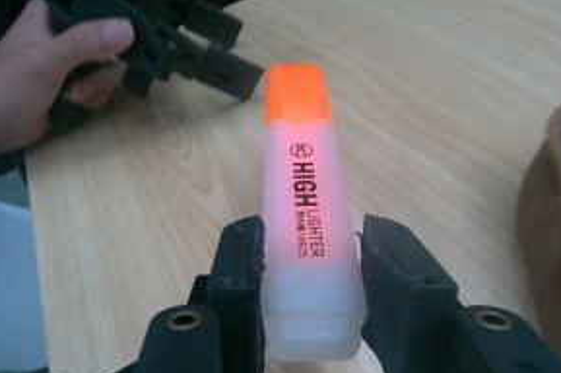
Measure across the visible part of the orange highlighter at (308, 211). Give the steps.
Real size: about 2.4 cm
Edges: (262, 217), (348, 207)
Size in the image = sqrt((348 - 262)^2 + (217 - 207)^2) = 87 px
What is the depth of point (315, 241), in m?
0.10
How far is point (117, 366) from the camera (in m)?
0.18
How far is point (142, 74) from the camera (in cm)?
26.2
